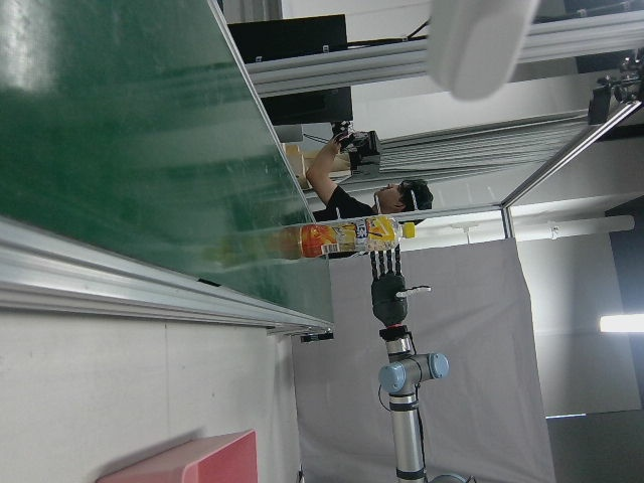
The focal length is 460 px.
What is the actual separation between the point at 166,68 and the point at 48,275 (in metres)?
0.171

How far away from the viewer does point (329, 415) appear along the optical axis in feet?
5.850

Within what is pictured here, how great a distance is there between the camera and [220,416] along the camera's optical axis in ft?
3.033

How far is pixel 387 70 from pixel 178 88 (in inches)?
20.60

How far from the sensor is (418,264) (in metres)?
1.852

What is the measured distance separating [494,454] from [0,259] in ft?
6.189

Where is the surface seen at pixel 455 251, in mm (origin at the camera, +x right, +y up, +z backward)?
(523, -40, -1843)

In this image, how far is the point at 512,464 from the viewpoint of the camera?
168.7 centimetres

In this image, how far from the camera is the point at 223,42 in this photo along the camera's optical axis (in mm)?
436

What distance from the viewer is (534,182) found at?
4.989ft

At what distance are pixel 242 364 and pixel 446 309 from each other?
3.191 feet

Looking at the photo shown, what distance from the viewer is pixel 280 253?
0.647 m

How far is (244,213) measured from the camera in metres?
0.447

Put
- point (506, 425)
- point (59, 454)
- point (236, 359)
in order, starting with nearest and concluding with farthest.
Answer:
point (59, 454)
point (236, 359)
point (506, 425)

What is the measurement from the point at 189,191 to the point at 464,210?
5.659 ft

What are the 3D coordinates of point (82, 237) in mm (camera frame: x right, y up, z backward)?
(-94, 1, -180)

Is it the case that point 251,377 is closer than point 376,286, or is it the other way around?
point 251,377

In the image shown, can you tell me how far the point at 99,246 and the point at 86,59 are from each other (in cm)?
7.9

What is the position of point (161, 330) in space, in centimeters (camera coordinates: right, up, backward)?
(-24.6, -13.6, -70.4)

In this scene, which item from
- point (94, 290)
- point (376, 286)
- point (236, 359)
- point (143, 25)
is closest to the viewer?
point (94, 290)

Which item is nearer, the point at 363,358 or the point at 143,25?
the point at 143,25

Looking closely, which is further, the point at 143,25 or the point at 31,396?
the point at 31,396

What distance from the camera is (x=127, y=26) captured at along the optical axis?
237mm
